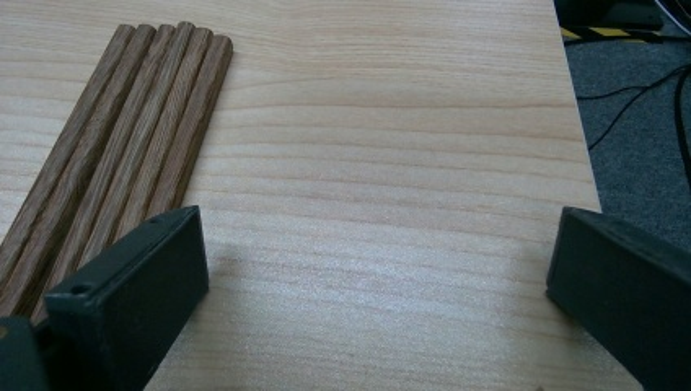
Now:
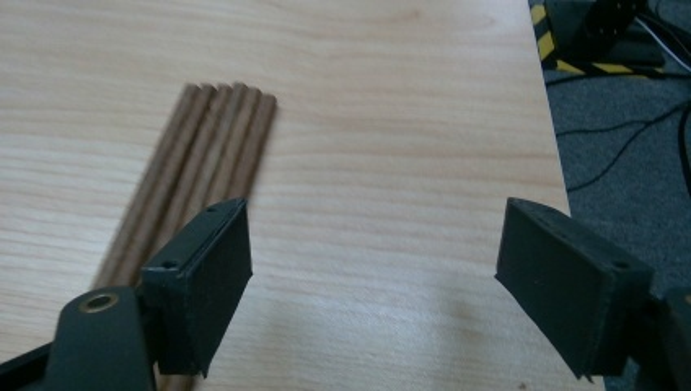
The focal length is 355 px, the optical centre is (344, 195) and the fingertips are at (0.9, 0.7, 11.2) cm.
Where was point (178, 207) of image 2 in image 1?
[104, 175]
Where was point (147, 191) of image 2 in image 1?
[64, 156]
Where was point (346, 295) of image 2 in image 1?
[315, 280]
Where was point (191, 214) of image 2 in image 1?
[118, 184]
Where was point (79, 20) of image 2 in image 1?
out of view
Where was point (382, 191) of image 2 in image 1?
[361, 150]
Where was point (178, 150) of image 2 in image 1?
[106, 105]
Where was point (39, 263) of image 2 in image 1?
out of view
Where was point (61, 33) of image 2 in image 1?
out of view
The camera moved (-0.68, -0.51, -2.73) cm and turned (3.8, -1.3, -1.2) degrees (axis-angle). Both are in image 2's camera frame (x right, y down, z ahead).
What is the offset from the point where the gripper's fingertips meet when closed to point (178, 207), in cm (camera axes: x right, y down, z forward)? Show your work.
Match in image 1: (104, 175)
Lens distortion: small
With the camera's turn undone = (104, 175) rotated by (-3.8, 1.3, 1.2) degrees = (116, 194)
Parallax in x = 116 − 178 = -62 px
Pixels from centre = 116 − 344 = -228 px
Depth = (focal length × move right − pixels from centre × move ahead) / parallax = (355 × (-0.68) − (-228) × (-2.73)) / (-62) = (-241.4 − 622.44) / (-62) = -863.84 / (-62) = 13.9 cm
Right of the camera = (x − centre x) × depth / focal length = (178 − 344) × 13.9 / 355 = -6.5 cm
Down from the camera = (y − centre y) × depth / focal length = (207 − 195) × 13.9 / 355 = 0.5 cm
From the fingertips = (right, down, depth) − fingertips = (-6.5, 0.5, 13.9) − (0.9, 0.7, 11.2) = (-7.4, -0.2, 2.7) cm
Would closing now pinch that exact spot? no
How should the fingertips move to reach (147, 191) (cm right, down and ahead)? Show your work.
Match in image 1: (64, 156)
Lens distortion: small
With the camera's turn undone = (64, 156) rotated by (-3.8, 1.3, 1.2) degrees = (79, 175)
Parallax in x = 79 − 147 = -68 px
Pixels from centre = 79 − 344 = -265 px
Depth = (focal length × move right − pixels from centre × move ahead) / parallax = (355 × (-0.68) − (-265) × (-2.73)) / (-68) = (-241.4 − 723.45) / (-68) = -964.85 / (-68) = 14.2 cm
Right of the camera = (x − centre x) × depth / focal length = (147 − 344) × 14.2 / 355 = -7.9 cm
Down from the camera = (y − centre y) × depth / focal length = (191 − 195) × 14.2 / 355 = -0.2 cm
From the fingertips = (right, down, depth) − fingertips = (-7.9, -0.2, 14.2) − (0.9, 0.7, 11.2) = (-8.8, -0.9, 3.0) cm
Would closing now pinch that exact spot? no
